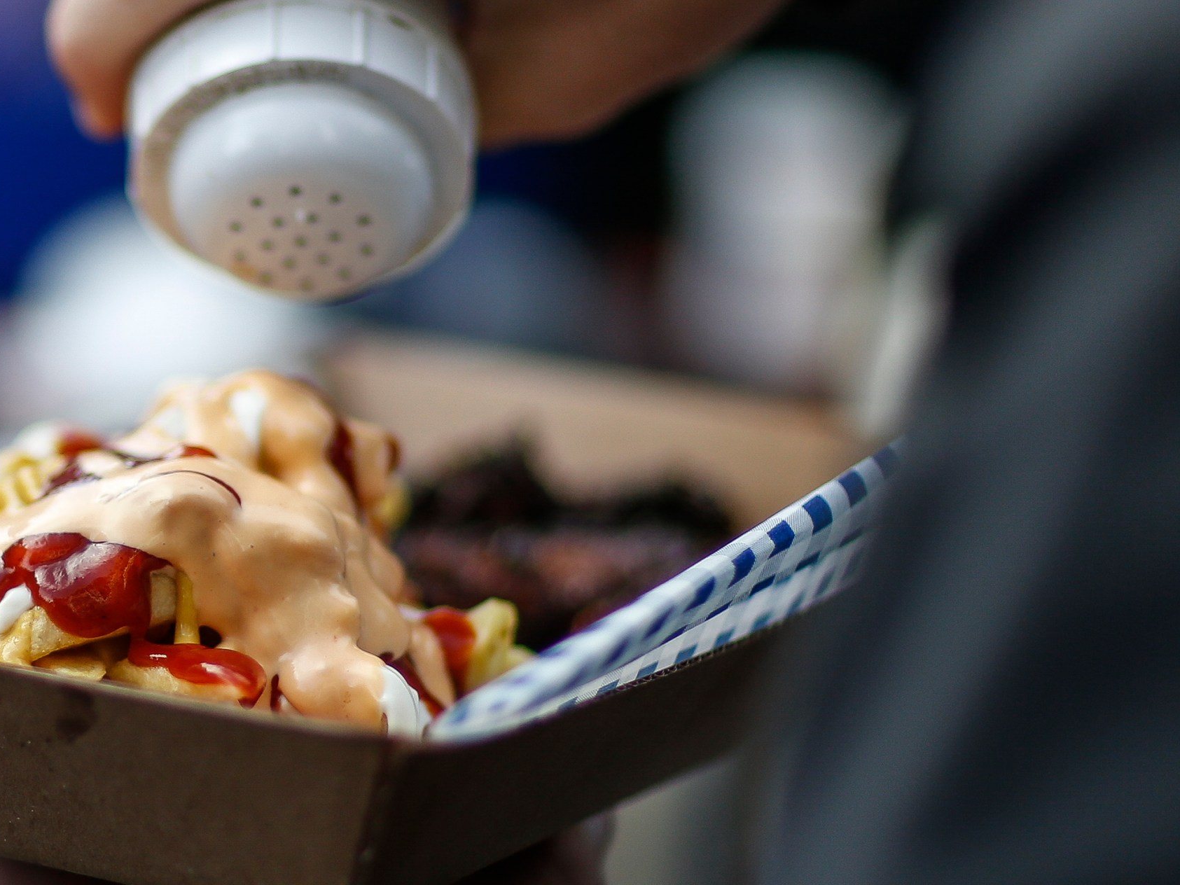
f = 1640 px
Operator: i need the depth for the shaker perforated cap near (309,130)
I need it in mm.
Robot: roughly 295 mm
